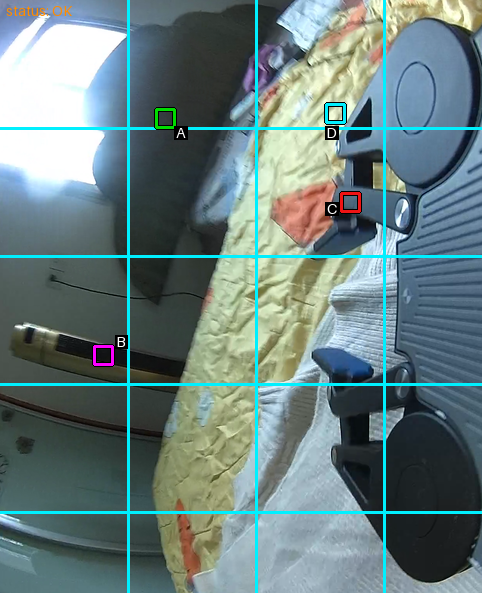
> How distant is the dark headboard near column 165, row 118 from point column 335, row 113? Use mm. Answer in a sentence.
Measured in 3D, the distance from point column 335, row 113 to the dark headboard near column 165, row 118 is 1172 millimeters.
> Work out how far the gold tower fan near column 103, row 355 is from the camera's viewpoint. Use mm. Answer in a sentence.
The range from the camera to the gold tower fan near column 103, row 355 is 893 millimeters.
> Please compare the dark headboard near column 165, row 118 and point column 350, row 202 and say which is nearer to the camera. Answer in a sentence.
Between the dark headboard near column 165, row 118 and point column 350, row 202, the one more in the foreground is point column 350, row 202.
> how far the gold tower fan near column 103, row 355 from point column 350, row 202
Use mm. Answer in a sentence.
The distance of the gold tower fan near column 103, row 355 from point column 350, row 202 is about 981 millimeters.
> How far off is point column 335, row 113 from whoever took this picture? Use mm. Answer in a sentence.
Point column 335, row 113 lies at roughly 338 millimeters from the camera.
